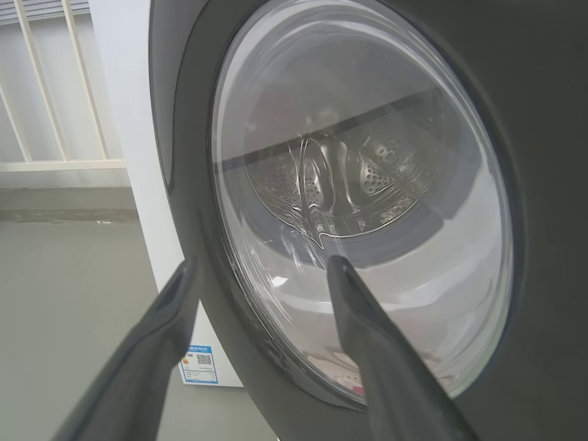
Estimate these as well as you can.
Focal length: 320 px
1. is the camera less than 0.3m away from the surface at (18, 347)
No
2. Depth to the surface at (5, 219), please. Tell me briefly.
Maybe 1.181m.
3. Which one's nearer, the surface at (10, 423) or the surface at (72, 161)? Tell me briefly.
the surface at (10, 423)
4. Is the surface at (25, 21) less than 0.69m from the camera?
No
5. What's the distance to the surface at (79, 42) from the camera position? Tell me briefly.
Looks like 0.994m.
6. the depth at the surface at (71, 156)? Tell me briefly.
About 1.159m from the camera.
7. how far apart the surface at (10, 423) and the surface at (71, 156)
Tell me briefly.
About 0.952m, straight-line.
